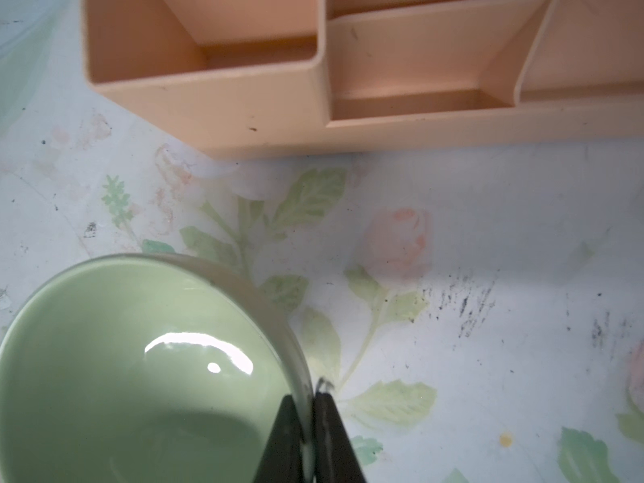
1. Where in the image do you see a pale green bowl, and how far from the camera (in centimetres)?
x=136, y=372, 11.4 cm
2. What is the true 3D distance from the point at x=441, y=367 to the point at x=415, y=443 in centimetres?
4.9 cm
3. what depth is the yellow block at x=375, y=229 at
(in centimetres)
I can't find the yellow block in this picture.
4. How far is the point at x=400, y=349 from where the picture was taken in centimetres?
17.8 cm
